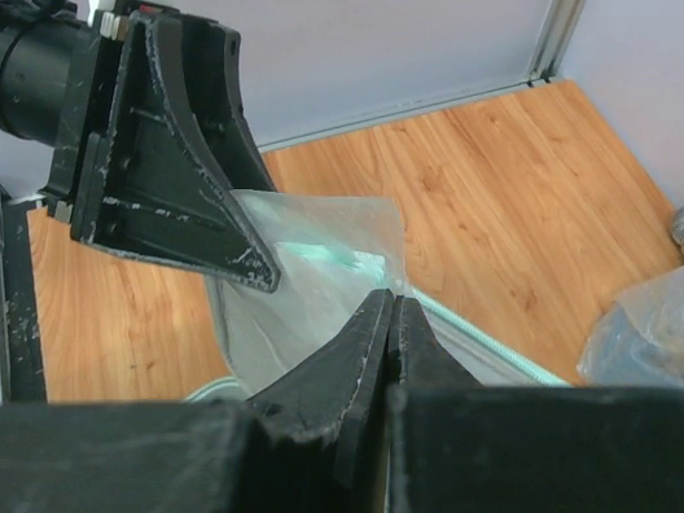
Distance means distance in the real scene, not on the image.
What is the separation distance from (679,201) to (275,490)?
722mm

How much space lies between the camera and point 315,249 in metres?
0.243

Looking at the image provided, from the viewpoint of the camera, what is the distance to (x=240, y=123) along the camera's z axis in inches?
11.33

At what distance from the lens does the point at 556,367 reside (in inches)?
21.09

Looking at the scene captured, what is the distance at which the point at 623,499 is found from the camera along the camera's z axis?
1.12 inches

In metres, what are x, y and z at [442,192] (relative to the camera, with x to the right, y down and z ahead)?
(0.120, -0.076, 0.647)

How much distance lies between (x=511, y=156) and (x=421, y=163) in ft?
0.381

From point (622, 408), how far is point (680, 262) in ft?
2.222

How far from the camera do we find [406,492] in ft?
0.100

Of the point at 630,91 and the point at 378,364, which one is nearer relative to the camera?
the point at 378,364

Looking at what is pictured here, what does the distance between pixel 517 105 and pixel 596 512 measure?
76.2 cm

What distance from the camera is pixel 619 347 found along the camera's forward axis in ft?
1.601

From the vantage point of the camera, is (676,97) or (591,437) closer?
(591,437)

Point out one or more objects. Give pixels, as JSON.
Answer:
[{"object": "clear bag", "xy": [312, 270]}]

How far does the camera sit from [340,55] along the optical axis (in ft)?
2.180

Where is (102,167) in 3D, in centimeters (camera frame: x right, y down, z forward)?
(-9.4, -3.6, 23.5)

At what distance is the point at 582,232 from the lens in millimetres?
617

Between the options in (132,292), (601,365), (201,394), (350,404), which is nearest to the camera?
(350,404)
